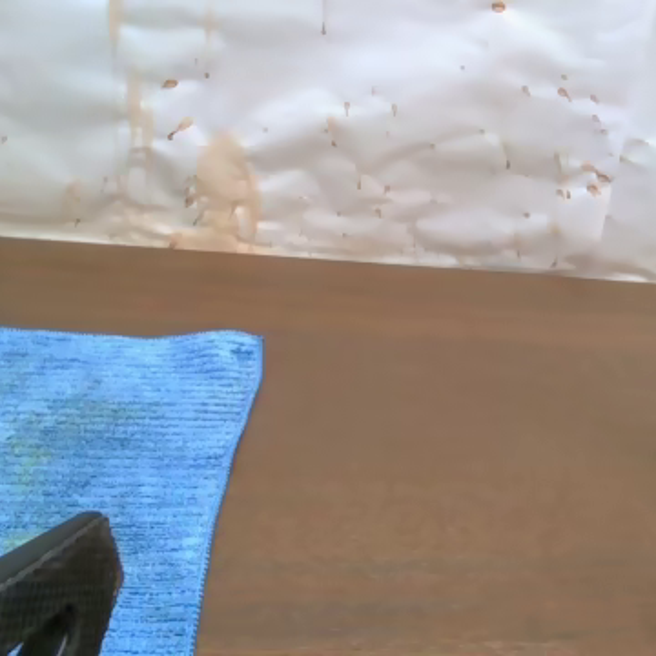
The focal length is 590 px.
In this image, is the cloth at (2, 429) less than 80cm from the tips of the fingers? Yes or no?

Yes

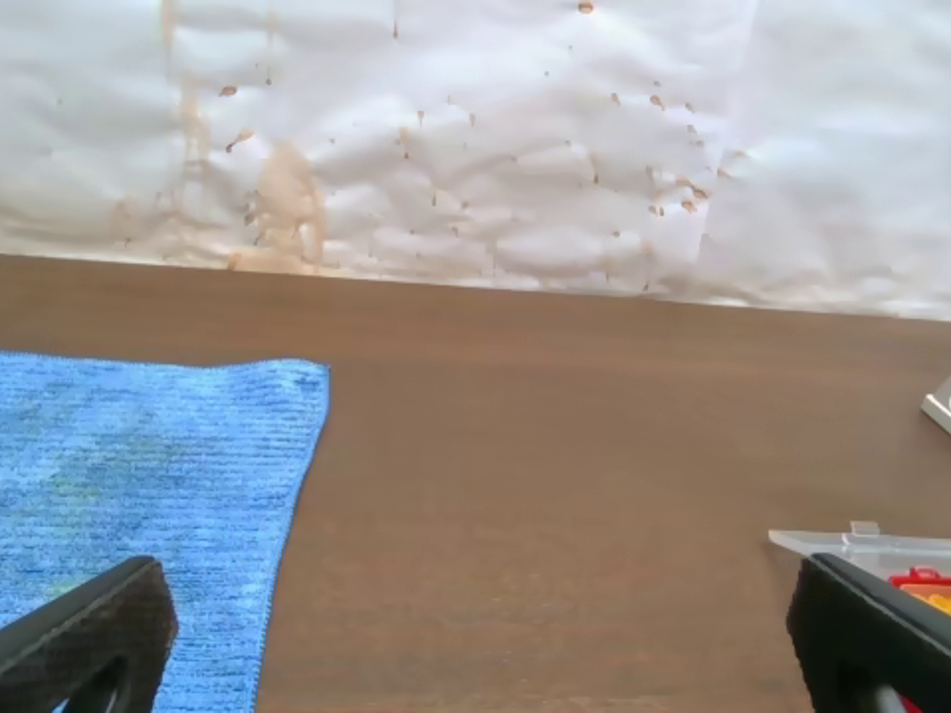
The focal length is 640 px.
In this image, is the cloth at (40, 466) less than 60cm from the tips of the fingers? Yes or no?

Yes

